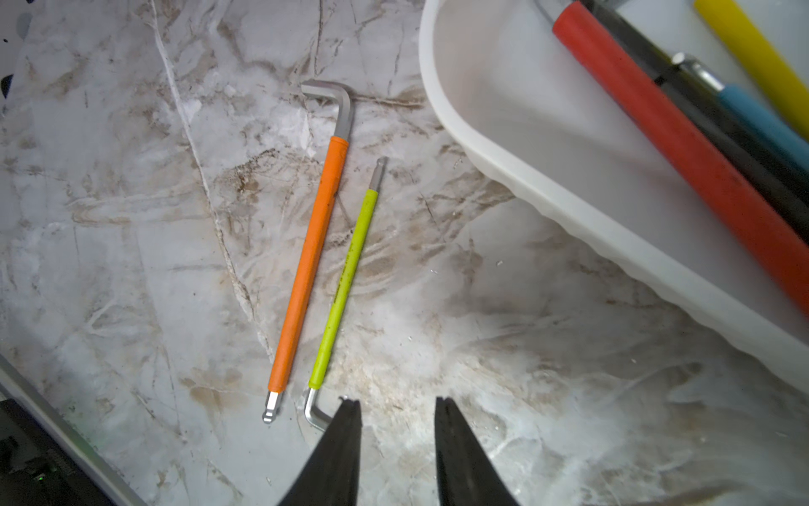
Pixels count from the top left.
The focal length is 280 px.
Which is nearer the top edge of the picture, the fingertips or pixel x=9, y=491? the fingertips
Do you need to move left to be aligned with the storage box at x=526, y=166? no
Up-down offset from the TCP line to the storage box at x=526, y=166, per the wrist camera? up: 6.9cm
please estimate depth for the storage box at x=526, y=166 approximately 9.5cm
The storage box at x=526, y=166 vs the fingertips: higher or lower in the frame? higher
